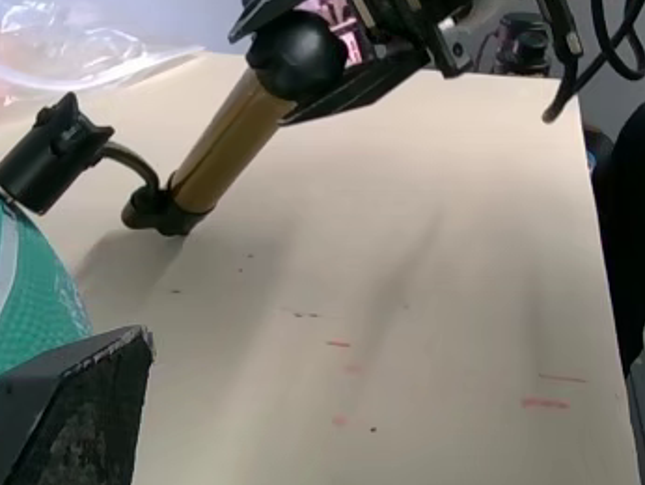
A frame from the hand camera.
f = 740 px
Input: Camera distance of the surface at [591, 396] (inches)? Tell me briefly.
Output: The camera is separated from the surface at [591, 396] by 12.4 inches.
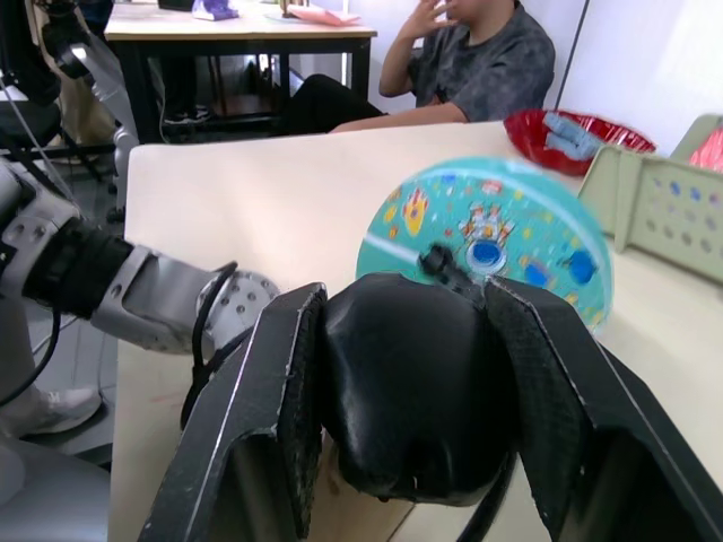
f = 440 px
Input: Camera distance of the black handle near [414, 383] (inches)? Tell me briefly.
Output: The camera is separated from the black handle near [414, 383] by 2.8 inches.
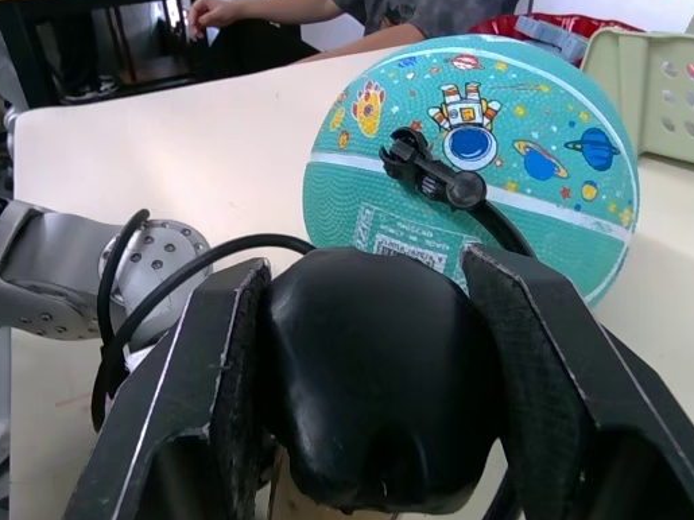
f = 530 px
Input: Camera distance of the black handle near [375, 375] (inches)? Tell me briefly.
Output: The camera is separated from the black handle near [375, 375] by 2.9 inches.
